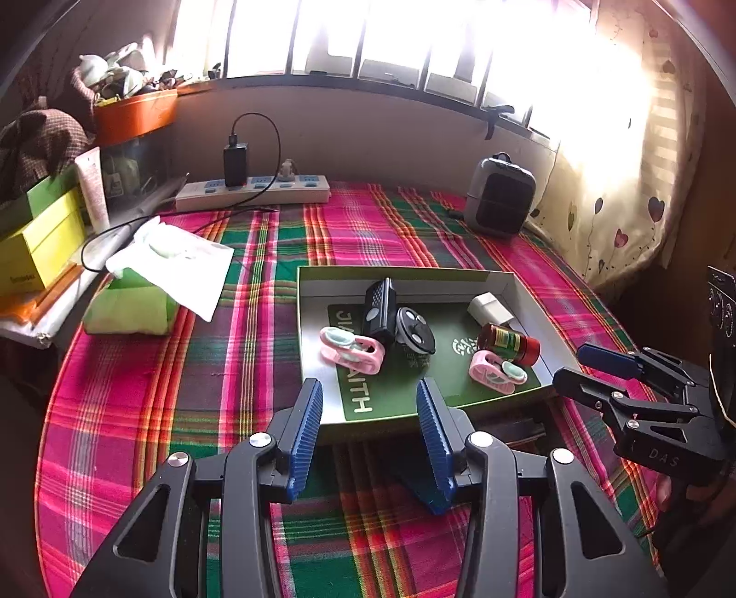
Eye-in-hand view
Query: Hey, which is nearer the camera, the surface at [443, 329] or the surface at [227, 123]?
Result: surface at [443, 329]
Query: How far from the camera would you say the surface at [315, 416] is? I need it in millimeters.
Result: 103
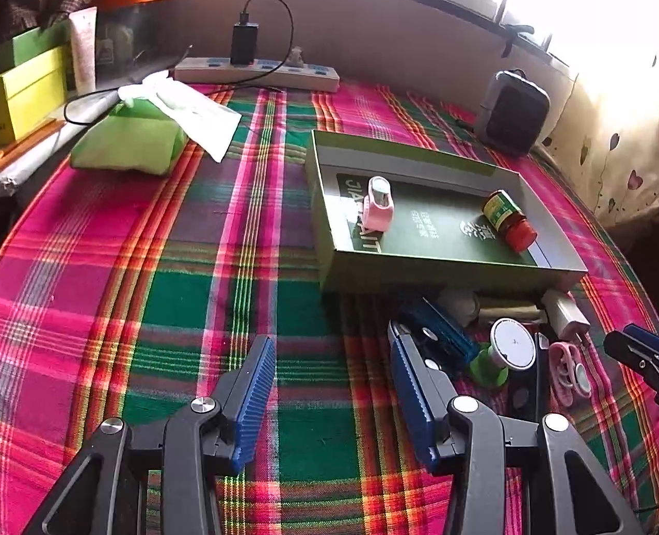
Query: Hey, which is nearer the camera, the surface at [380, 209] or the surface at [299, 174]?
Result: surface at [380, 209]
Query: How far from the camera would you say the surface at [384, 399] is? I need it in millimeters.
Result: 153
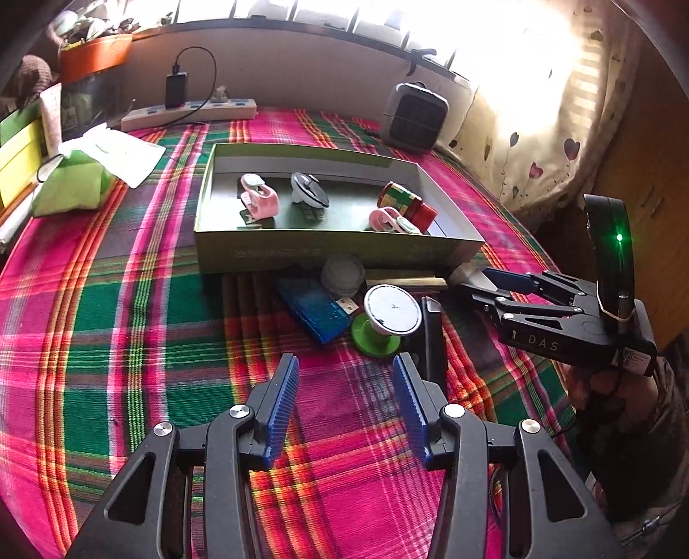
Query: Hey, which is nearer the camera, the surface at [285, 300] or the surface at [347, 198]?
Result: surface at [285, 300]
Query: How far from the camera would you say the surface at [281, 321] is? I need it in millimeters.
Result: 156
